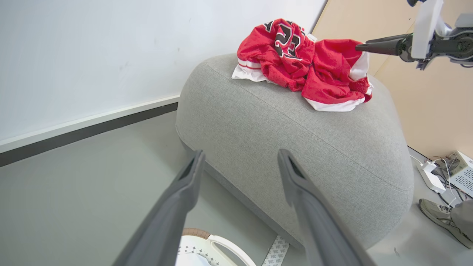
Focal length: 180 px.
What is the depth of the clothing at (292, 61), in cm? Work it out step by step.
Physical span ~ 30.2 cm
Endpoints: (239, 46), (372, 86)
Span in the image = sqrt((372 - 239)**2 + (86 - 46)**2) = 139 px
Distance from the camera = focal length * physical span / span in the image = 180 * 30.2 / 139 = 39.1 cm
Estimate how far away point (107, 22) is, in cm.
41.3
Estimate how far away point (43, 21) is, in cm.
32.4
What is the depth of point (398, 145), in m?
0.366
